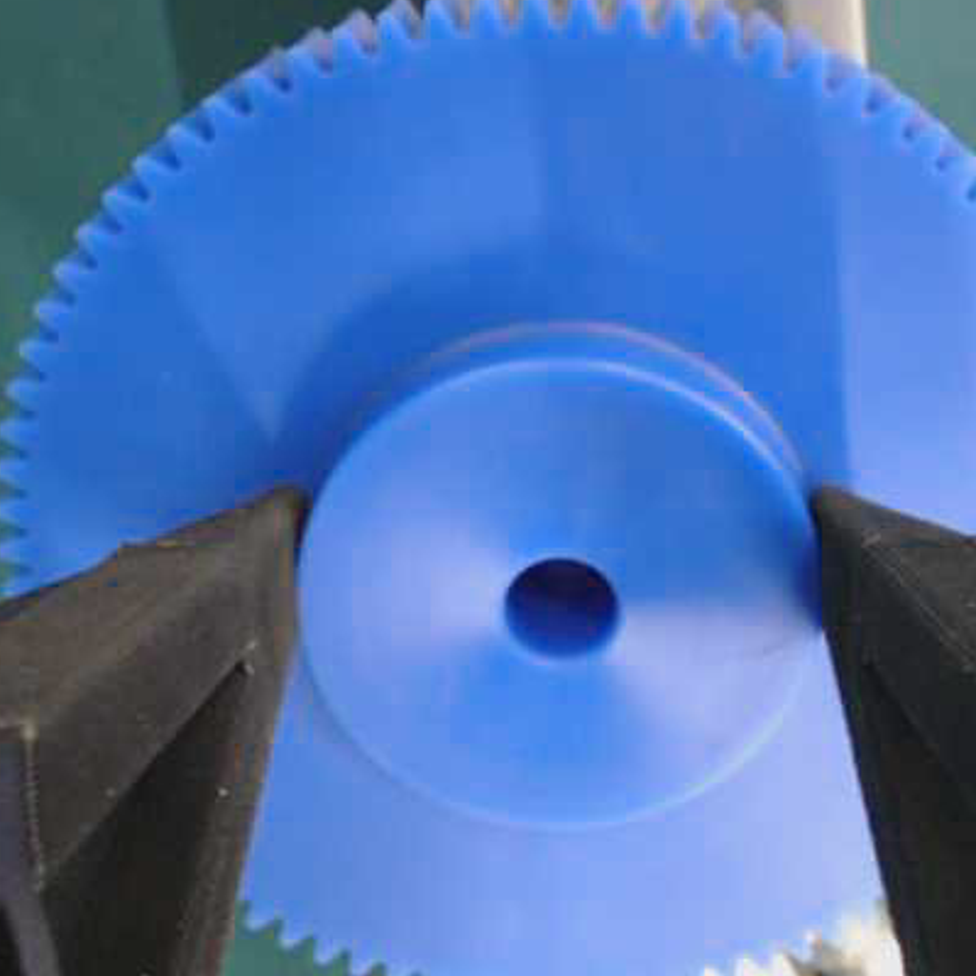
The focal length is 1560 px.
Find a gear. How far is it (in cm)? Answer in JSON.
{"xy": [536, 284], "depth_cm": 16.3}
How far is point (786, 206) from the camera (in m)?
0.160
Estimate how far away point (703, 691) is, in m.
0.165
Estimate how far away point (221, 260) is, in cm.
16.2
